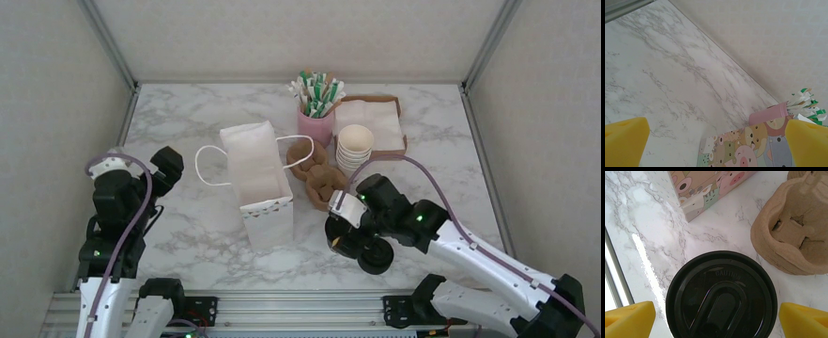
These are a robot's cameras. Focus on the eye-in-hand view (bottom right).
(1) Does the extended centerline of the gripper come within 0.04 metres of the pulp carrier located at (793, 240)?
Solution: no
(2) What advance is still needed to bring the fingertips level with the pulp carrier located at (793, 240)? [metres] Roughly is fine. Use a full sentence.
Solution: Ignoring sideways offset, the pulp carrier located at (793, 240) is ahead of the fingertips along the gripper's axis by 0.12 metres.
